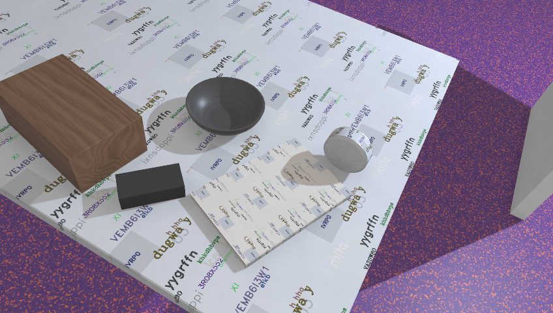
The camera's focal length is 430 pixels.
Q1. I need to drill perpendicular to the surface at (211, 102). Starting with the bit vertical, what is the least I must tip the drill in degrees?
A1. 33

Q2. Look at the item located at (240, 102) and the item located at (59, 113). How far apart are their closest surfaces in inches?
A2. 3.5

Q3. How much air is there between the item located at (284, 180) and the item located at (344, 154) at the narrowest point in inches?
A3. 0.6

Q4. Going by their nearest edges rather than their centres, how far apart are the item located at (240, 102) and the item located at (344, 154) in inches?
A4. 5.1

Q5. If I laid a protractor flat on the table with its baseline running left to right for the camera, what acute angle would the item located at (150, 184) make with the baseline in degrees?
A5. 19

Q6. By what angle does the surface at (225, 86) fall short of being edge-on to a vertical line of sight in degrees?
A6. 31

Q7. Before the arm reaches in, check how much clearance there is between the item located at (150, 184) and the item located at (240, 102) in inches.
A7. 3.4

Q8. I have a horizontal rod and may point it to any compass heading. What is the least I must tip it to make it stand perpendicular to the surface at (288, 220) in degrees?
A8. 90

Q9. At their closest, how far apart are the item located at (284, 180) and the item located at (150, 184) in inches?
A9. 0.3

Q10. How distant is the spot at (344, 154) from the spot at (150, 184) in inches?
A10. 13.3

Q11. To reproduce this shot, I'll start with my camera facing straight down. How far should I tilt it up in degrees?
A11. 41

